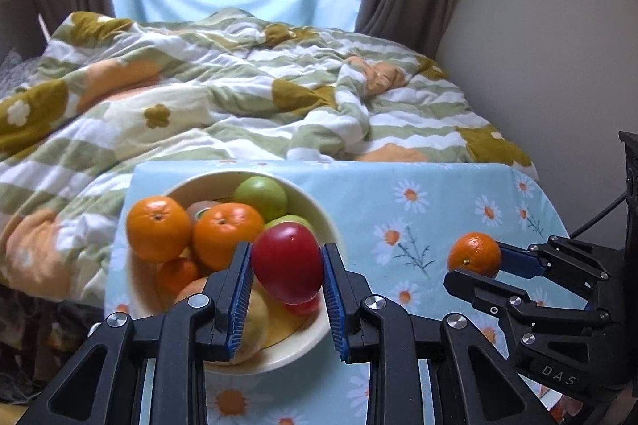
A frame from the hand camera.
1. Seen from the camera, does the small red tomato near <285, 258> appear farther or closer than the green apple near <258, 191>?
closer
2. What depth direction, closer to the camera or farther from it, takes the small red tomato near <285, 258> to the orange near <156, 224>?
farther
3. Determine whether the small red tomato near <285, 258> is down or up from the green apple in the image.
down
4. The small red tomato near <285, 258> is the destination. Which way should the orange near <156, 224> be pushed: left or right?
right
